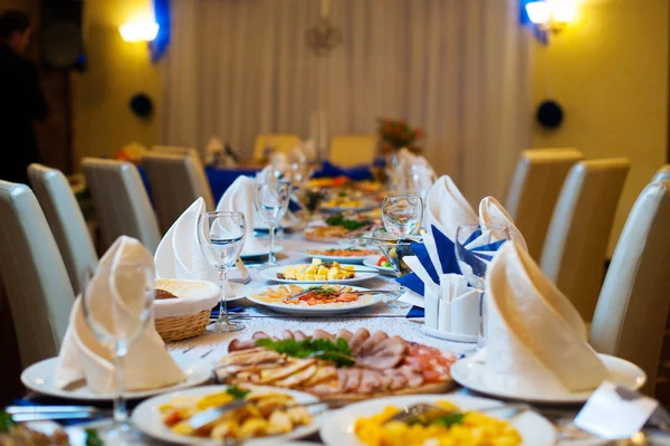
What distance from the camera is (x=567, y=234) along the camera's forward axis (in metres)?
2.90

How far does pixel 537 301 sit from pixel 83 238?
1577 mm

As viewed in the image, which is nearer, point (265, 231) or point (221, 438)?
point (221, 438)

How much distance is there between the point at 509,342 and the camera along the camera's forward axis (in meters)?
1.10

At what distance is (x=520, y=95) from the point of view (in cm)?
782

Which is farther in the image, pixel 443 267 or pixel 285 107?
pixel 285 107

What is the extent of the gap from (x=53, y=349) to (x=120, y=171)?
1133 mm

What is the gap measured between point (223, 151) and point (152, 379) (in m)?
5.38

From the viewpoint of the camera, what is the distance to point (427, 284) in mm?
1511

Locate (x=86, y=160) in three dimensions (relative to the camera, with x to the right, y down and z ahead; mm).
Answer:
(-925, -233, 3195)

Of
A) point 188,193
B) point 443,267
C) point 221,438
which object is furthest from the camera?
point 188,193

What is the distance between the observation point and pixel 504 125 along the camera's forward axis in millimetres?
7844

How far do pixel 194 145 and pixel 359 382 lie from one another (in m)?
7.96

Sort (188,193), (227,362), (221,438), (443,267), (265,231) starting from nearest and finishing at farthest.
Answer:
(221,438), (227,362), (443,267), (265,231), (188,193)

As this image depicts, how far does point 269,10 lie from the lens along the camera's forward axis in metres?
8.66

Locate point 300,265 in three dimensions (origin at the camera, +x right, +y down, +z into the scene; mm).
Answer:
(-79, 98, 1985)

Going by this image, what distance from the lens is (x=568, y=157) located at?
394cm

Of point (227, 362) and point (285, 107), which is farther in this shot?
point (285, 107)

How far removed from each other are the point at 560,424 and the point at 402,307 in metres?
0.69

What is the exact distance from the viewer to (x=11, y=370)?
3496 millimetres

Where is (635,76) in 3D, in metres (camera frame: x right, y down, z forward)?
(2.59, -1.26, 7.38)

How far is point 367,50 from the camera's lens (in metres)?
8.50

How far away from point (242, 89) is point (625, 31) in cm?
376
